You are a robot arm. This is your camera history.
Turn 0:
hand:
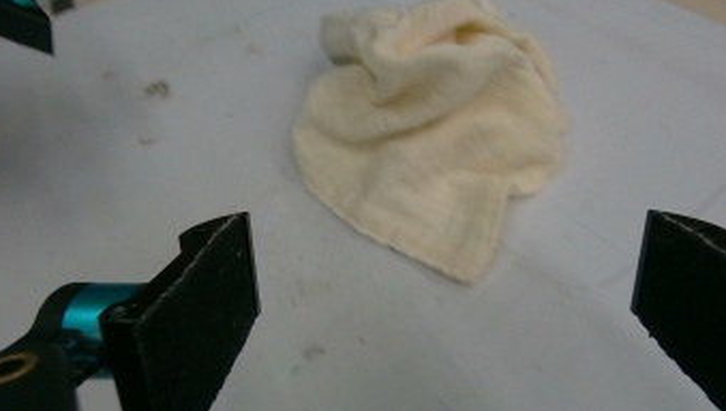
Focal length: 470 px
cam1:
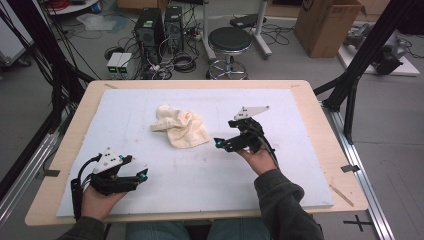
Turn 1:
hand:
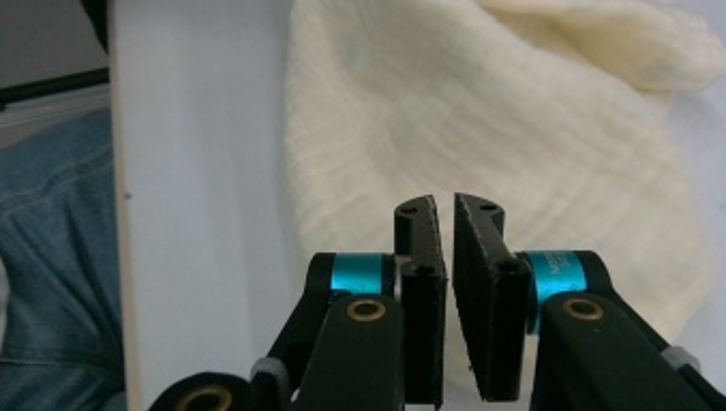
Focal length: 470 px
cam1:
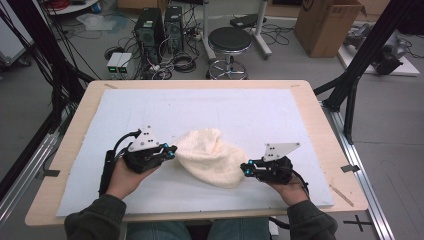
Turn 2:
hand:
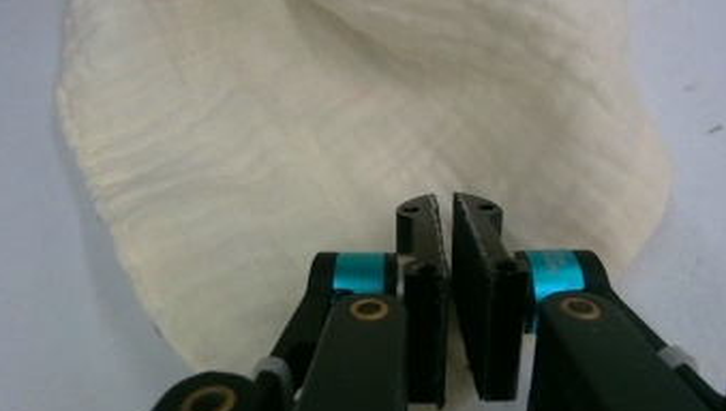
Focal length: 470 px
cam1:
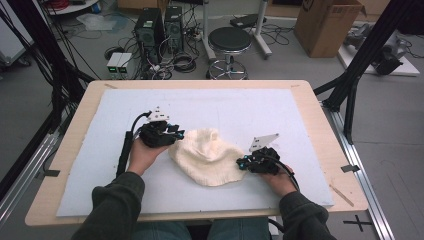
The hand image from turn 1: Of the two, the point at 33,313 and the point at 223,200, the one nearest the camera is the point at 223,200.
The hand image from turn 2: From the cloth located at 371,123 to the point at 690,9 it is 11 cm.
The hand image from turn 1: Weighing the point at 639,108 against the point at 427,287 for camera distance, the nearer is the point at 427,287.
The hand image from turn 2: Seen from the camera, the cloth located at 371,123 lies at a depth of 12 cm.
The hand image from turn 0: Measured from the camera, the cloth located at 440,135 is 24 cm away.
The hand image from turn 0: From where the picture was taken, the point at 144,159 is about 30 cm away.
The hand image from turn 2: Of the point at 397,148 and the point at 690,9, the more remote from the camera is the point at 690,9.
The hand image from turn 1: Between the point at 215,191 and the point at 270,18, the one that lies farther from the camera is the point at 270,18.
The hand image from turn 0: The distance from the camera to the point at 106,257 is 25 cm.
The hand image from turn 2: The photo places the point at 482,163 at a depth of 10 cm.
